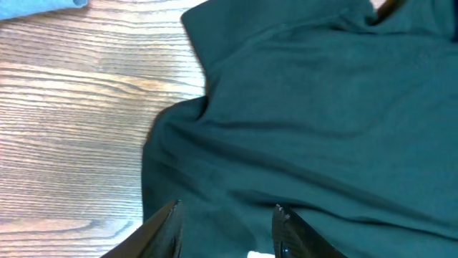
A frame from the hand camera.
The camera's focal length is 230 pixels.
Prompt: Still short of the dark fabric @ (318, 131) after the jaws advance 40 cm straight ahead?
Response: no

Prompt: Looking at the image, how far left or right of the fingertips is the dark fabric @ (318, 131)?
Response: right 10.1 cm

